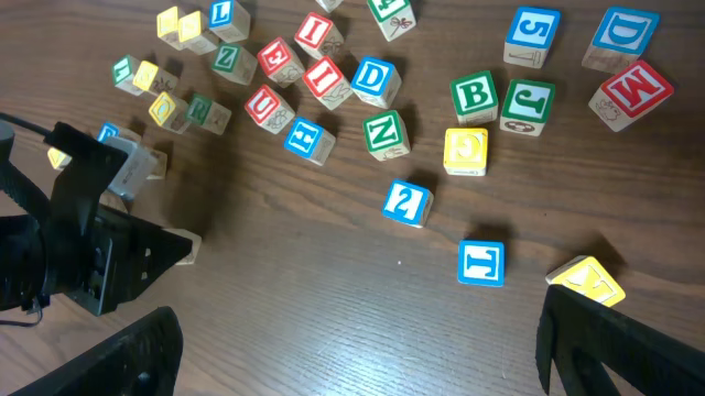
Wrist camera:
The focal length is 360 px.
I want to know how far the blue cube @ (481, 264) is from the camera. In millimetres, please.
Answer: Maybe 248 millimetres.
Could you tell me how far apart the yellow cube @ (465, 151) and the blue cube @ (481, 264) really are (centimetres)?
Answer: They're about 8.3 centimetres apart.
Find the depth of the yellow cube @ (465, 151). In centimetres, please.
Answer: 26.4 centimetres.
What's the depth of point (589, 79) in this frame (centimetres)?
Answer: That's 26.8 centimetres.
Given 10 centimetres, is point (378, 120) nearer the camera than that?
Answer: no
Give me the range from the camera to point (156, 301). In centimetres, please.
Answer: Estimated at 38.6 centimetres.
